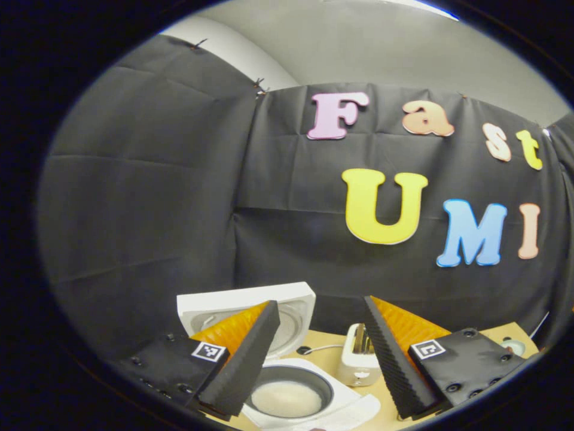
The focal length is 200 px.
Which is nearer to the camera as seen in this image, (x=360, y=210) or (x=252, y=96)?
(x=360, y=210)

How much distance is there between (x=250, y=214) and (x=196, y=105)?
2.204 feet

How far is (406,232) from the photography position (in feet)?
2.129

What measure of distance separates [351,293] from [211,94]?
126.0 cm

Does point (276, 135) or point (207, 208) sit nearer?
point (207, 208)

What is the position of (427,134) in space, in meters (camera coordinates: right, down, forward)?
(0.603, -0.426, 0.607)

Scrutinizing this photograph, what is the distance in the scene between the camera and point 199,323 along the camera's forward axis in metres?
0.236

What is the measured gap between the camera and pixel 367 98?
2.372ft

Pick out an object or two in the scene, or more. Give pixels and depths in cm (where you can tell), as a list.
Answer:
- white toaster (359, 359): 33.5 cm
- white rice cooker (317, 374)

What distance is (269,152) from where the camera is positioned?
91.6 centimetres

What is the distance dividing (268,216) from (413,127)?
83.4 cm

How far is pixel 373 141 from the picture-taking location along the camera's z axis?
71.7 centimetres

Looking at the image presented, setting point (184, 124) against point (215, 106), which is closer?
point (184, 124)

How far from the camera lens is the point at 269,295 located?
11.48 inches

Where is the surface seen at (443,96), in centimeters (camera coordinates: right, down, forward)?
(76.1, -73.0, 53.2)

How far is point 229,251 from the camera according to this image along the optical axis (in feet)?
2.931

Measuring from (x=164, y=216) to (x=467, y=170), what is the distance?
1.268 metres

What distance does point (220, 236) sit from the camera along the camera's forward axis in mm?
858
